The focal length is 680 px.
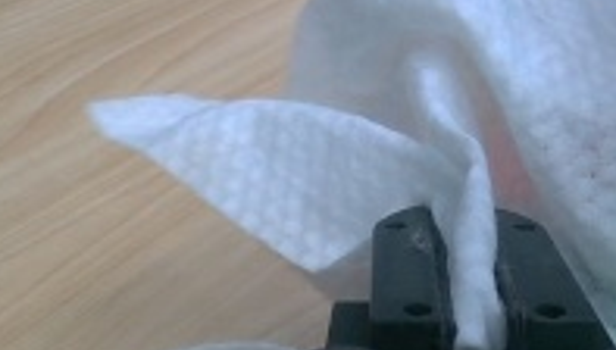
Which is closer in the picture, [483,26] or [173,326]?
[483,26]

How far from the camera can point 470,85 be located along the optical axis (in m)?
0.104

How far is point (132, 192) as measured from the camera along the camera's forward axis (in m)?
0.236

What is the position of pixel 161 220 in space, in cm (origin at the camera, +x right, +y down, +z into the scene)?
(-4.6, 1.5, 22.6)

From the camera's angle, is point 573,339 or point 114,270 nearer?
point 573,339

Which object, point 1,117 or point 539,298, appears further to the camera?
point 1,117

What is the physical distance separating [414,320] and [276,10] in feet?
0.804

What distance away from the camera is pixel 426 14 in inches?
4.24

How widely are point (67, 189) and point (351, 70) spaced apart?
5.74 inches

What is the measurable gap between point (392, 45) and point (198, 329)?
114 mm

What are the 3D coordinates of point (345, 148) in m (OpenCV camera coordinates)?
(0.006, -0.004, 0.109)

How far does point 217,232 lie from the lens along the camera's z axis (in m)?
0.221

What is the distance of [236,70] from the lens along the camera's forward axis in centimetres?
27.7

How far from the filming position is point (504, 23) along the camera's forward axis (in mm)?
107

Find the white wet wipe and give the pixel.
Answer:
(601, 151)

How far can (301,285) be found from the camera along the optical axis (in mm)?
204

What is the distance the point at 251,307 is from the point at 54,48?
0.153 meters

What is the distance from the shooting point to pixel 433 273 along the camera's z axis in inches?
3.31
